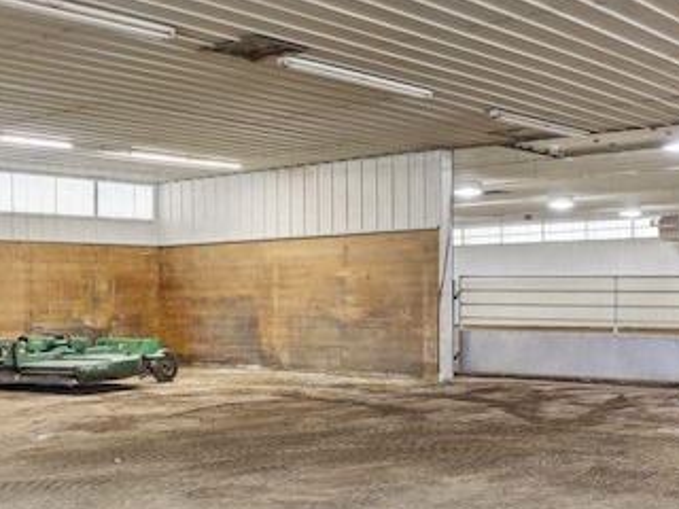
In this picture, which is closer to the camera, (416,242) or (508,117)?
(508,117)

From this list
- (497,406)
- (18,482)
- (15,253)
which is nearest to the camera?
(18,482)

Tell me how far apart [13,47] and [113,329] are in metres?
10.1

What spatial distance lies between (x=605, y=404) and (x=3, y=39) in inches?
334

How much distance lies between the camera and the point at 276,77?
11.2 m

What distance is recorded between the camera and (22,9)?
8.22 m

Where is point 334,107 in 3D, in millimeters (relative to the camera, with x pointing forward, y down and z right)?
(12859, -1865, -78)

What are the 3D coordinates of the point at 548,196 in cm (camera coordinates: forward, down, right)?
(2398, -135, 487)

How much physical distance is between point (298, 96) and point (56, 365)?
16.6ft

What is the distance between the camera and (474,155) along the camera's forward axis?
16.8 metres

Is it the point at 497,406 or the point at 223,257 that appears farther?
the point at 223,257

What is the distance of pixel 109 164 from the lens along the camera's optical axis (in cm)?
1755

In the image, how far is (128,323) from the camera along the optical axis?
63.7 ft

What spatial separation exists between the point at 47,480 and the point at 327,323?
1049cm

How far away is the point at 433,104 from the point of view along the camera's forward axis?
42.2 ft

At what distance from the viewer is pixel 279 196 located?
1844 centimetres

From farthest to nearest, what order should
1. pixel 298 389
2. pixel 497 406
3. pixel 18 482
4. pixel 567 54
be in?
1. pixel 298 389
2. pixel 497 406
3. pixel 567 54
4. pixel 18 482

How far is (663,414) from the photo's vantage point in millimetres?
11867

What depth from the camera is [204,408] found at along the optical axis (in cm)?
1212

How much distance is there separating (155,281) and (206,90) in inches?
349

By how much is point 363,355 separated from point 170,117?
5.74 metres

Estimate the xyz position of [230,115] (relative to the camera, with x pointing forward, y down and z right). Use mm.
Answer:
(13424, -1852, -1467)

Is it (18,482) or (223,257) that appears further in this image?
(223,257)
